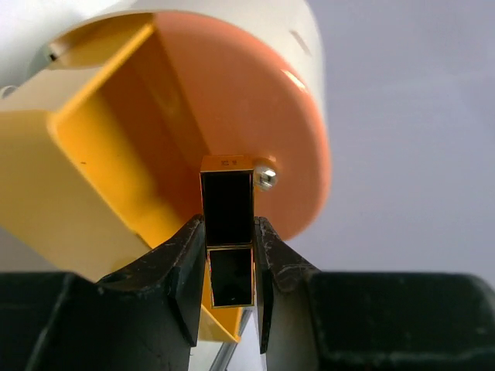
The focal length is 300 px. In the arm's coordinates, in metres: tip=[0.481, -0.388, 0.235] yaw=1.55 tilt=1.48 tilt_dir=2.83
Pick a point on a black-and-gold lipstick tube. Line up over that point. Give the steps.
Black-and-gold lipstick tube: at (227, 220)
Where the gripper would land: (230, 222)
Offset right in the picture ≈ -0.006 m
Offset up in the picture ≈ -0.001 m
Picture right, in the arm's axes = (cos(yaw), sin(yaw)) = (cos(1.55), sin(1.55)) = (0.021, 1.000)
Picture up, in the arm's axes = (-sin(yaw), cos(yaw)) = (-1.000, 0.021)
Move = offset right × picture right + offset up × picture up = -0.006 × (0.021, 1.000) + (-0.001) × (-1.000, 0.021) = (0.001, -0.006) m
Goal = tip + move = (0.481, -0.388) + (0.001, -0.006) = (0.482, -0.394) m
Length of the move = √(0.001² + (-0.006)²) = 0.006 m
Lined up before moving (within 0.02 m)? 0.006 < 0.02, so yes
